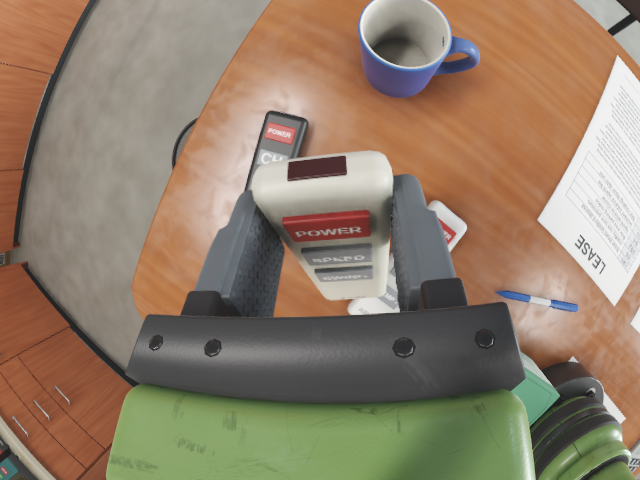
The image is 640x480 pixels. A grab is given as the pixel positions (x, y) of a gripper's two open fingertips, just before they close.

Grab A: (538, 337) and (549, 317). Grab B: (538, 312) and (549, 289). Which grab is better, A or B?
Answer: B

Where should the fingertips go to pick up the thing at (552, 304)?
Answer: [[535, 311], [543, 288]]

